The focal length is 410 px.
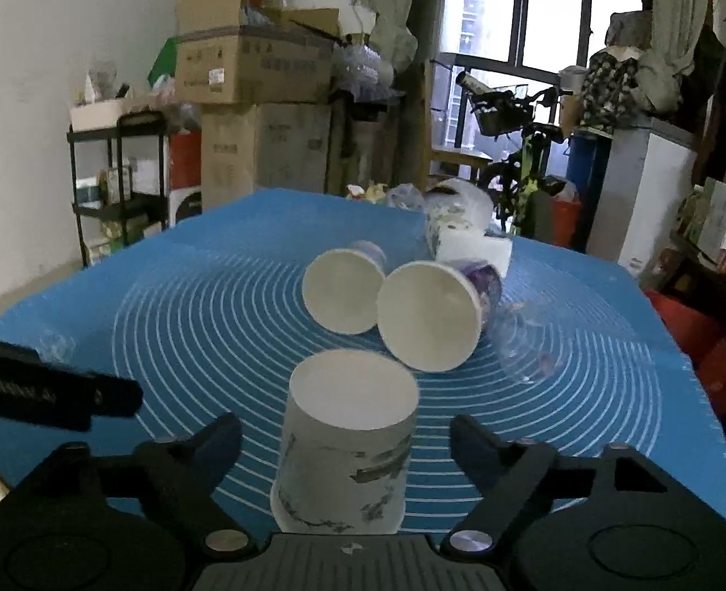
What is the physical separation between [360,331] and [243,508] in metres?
0.180

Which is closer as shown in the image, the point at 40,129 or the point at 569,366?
the point at 569,366

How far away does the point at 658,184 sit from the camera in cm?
120.4

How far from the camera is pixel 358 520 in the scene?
152 millimetres

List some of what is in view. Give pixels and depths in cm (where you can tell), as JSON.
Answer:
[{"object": "blue mat", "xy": [176, 324], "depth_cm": 32.1}, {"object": "clear plastic cup", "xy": [525, 341]}]

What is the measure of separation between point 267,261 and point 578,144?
7.712 ft

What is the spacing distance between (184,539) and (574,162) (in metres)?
2.687

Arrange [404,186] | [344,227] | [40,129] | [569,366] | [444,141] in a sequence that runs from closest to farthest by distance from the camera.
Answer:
[569,366]
[344,227]
[40,129]
[404,186]
[444,141]

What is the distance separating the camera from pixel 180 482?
72 mm

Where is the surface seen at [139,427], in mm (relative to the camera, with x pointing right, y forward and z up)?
(-135, 215, -78)

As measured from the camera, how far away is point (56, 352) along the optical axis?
0.858ft

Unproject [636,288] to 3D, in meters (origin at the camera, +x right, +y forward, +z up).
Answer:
(0.415, 0.530, 0.017)

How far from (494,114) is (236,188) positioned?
3.484 feet

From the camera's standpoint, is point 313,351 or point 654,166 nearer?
point 313,351

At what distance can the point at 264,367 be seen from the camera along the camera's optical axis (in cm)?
28.5

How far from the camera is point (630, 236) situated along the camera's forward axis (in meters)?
1.330

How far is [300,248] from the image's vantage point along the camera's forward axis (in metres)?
0.494

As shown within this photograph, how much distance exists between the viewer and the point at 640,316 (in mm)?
444
